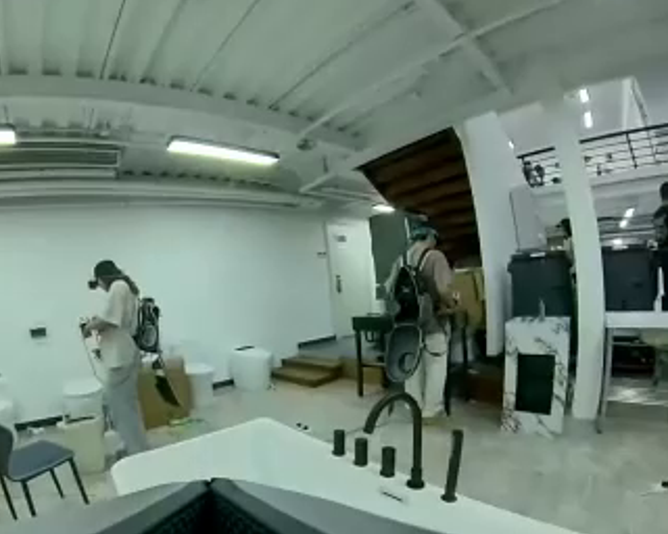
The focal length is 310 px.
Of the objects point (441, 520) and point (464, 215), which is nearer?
point (441, 520)

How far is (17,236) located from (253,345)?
3.39 meters

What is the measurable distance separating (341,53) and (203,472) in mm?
2940

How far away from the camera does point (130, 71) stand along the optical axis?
1.91 metres

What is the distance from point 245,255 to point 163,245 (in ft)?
4.05

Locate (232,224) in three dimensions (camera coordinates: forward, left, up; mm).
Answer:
(4444, 1406, 648)

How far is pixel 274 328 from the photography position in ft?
15.38

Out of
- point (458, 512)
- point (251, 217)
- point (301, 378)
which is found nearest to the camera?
point (458, 512)

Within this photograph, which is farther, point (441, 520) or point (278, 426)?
point (278, 426)

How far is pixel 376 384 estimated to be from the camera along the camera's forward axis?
3.70 m

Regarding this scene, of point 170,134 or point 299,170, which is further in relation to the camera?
point 299,170

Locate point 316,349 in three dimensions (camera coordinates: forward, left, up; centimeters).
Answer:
(508.9, 24.7, -131.5)

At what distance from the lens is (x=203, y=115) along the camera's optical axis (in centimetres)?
247.5

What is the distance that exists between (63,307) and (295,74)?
327.6 cm

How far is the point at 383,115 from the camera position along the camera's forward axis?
3.56 m

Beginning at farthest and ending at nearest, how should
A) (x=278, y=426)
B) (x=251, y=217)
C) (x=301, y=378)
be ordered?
(x=251, y=217) > (x=301, y=378) > (x=278, y=426)

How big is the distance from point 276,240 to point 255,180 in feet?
3.25

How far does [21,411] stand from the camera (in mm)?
1952

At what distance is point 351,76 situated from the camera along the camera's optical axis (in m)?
2.77

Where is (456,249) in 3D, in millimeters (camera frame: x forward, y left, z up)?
(4951, -1796, 284)

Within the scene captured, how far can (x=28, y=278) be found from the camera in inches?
91.19

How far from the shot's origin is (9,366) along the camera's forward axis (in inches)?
77.63

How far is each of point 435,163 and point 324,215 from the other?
2.27 m
